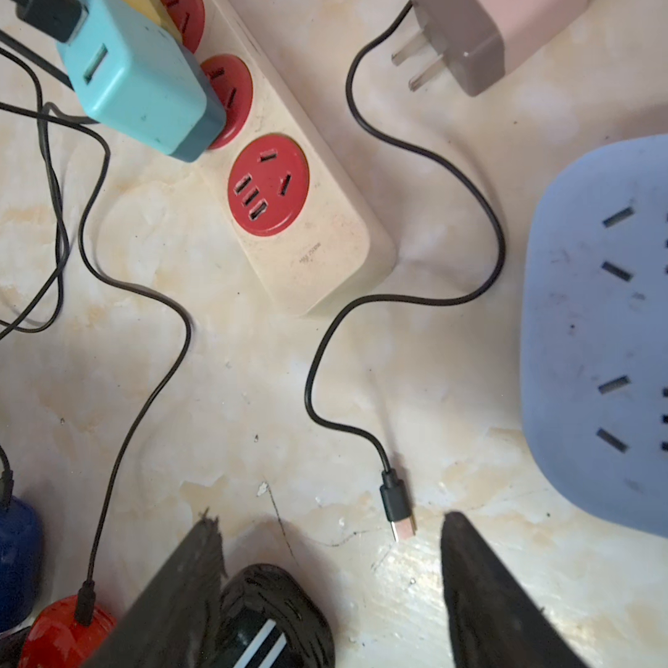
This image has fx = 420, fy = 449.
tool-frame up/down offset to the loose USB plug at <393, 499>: down 4 cm
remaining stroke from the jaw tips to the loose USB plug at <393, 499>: 5 cm
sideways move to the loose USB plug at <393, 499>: right 2 cm
